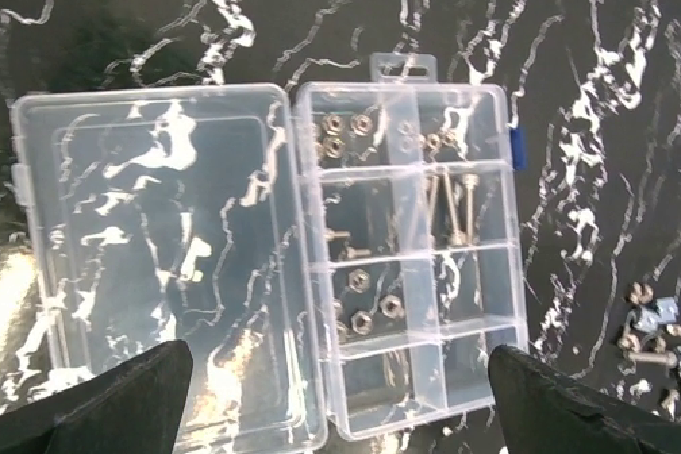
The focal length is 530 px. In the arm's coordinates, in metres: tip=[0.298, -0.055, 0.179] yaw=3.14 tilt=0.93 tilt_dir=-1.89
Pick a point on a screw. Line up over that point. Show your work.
Screw: pixel (666, 360)
Going straight down, the gripper lands at: (229, 323)
Offset right in the picture ≈ 0.358 m
Offset up in the picture ≈ -0.034 m
Picture right, in the arm's axes = (cos(yaw), sin(yaw)) = (cos(3.14), sin(3.14)) = (-1.000, 0.002)
Picture up, in the arm's axes = (-sin(yaw), cos(yaw)) = (-0.002, -1.000)
Move = offset right · picture right + offset up · picture up = 0.358 · (-1.000, 0.002) + (-0.034) · (-0.002, -1.000) = (-0.358, 0.035) m
Goal = tip + move = (0.298, -0.055) + (-0.358, 0.035) = (-0.060, -0.020) m
Length of the move = √((-0.358)² + 0.035²) = 0.360 m
Lined up before moving (within 0.02 m)? 0.360 ≥ 0.02, so no
